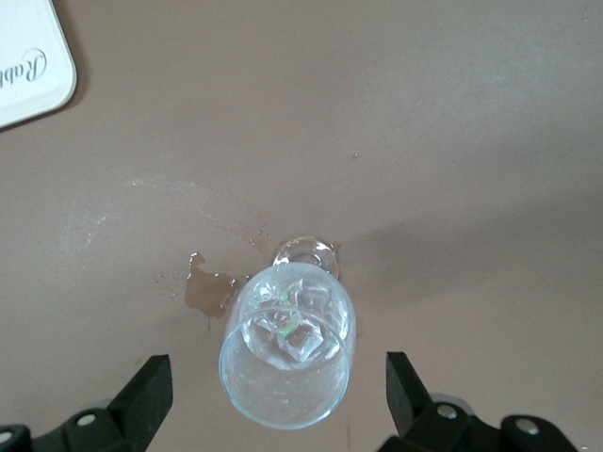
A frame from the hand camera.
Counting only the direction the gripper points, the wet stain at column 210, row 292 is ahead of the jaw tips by 214mm.
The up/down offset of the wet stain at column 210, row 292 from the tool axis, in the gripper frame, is 33mm down.
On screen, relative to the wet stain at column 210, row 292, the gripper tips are lower.
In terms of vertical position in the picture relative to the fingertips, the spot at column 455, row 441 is further down.
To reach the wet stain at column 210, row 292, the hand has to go left.
